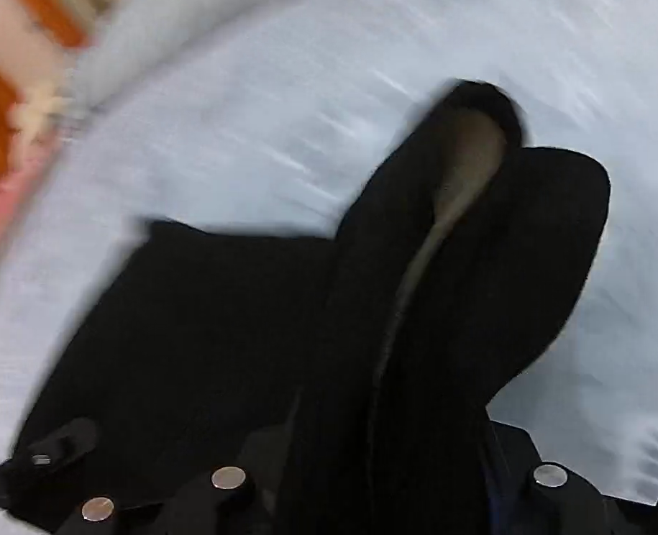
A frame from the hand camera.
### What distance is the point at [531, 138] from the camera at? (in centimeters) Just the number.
24.7

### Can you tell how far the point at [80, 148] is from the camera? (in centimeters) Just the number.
107.6

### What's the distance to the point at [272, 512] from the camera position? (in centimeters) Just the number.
7.4

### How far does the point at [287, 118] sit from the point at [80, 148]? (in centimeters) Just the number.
93.7

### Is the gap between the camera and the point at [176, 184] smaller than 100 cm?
Yes

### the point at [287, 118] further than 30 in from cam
No

